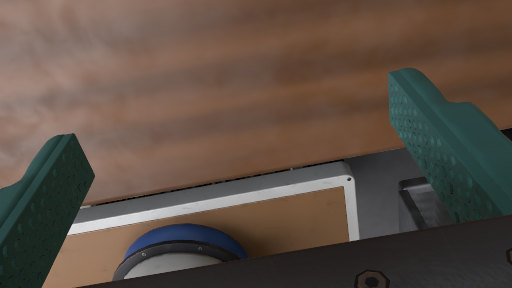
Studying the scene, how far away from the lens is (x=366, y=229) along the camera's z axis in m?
1.674

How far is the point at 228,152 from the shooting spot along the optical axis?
40.8 cm

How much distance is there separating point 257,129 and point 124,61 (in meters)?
0.131

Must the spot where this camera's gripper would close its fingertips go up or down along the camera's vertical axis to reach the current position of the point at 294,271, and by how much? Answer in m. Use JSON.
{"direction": "down", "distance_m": 0.025}

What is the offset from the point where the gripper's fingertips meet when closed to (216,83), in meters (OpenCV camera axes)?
(-0.026, -0.047, 0.217)

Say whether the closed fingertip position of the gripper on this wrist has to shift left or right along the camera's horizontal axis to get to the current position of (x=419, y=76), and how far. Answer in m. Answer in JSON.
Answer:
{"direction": "right", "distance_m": 0.060}

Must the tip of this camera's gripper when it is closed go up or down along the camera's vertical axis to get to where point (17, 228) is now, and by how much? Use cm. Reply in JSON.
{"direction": "down", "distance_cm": 2.8}

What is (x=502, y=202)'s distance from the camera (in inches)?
3.30

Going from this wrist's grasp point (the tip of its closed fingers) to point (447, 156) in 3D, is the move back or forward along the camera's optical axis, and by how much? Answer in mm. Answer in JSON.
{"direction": "back", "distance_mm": 48}

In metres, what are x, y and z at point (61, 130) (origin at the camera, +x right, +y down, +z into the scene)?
(-0.178, -0.012, 0.387)

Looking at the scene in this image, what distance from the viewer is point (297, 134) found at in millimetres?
401

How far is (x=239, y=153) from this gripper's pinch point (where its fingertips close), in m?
0.257

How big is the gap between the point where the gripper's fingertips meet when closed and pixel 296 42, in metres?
0.220

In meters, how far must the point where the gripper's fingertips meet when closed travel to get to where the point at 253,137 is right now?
0.248

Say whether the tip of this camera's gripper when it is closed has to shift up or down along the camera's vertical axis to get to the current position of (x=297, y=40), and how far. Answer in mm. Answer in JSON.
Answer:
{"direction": "up", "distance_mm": 80}

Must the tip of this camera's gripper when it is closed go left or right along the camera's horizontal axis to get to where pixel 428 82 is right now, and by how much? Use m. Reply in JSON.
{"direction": "right", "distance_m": 0.061}

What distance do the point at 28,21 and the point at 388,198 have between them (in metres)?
1.463

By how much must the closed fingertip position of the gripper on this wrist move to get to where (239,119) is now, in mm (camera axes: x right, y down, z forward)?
(-7, -16, 237)

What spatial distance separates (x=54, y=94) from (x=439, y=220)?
856mm

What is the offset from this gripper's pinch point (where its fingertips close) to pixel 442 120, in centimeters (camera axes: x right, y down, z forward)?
(5.7, 0.0, -4.0)
